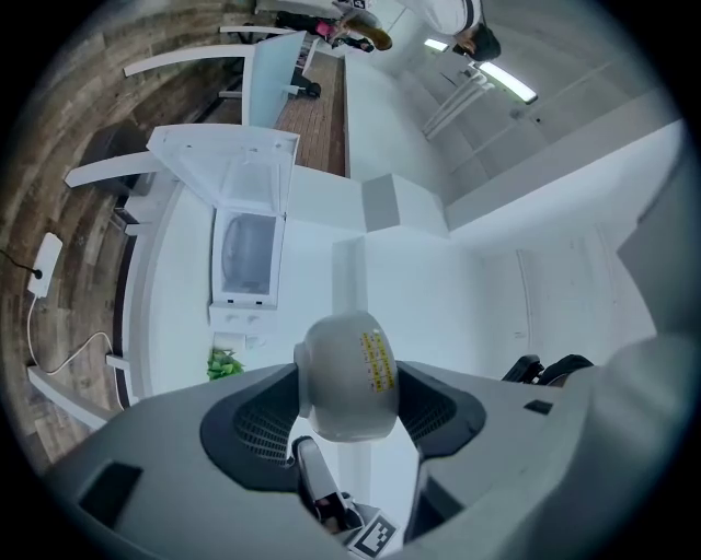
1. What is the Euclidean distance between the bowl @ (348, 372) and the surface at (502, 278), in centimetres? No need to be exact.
Somewhere around 199 centimetres.
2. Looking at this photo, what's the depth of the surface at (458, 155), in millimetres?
Looks like 1704 millimetres.
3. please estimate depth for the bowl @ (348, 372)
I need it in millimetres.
The camera is 88 millimetres from the bowl @ (348, 372).
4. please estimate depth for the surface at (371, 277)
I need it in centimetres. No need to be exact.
Estimated at 90 centimetres.
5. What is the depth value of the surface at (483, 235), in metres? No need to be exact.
Approximately 1.06 metres.
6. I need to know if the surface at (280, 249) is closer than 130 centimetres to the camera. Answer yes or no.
yes
